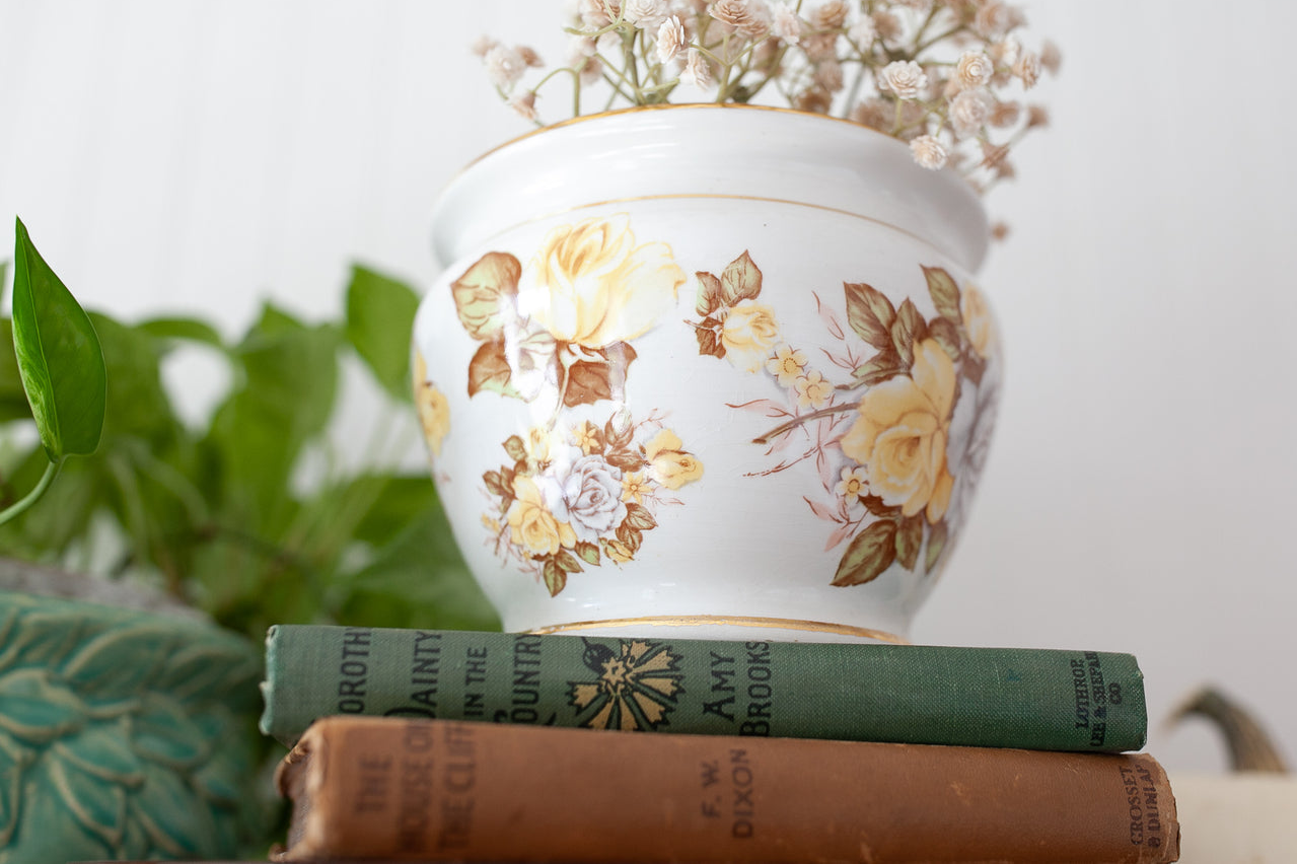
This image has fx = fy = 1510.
<question>what depth is the white ceramic planter @ 705,374 at
A. 0.337 m B. 0.194 m</question>
<answer>A</answer>
<question>How long is it, the green hardcover book @ 707,686?
A. 0.364 m B. 0.181 m</question>
<answer>B</answer>
<question>From this photo, how wide is the white ceramic planter @ 705,374?
A. 0.287 m B. 0.134 m</question>
<answer>B</answer>
<question>Looking at this picture, how long is the planter rim @ 708,173?
A. 0.124 m B. 0.065 m C. 0.034 m</question>
<answer>A</answer>
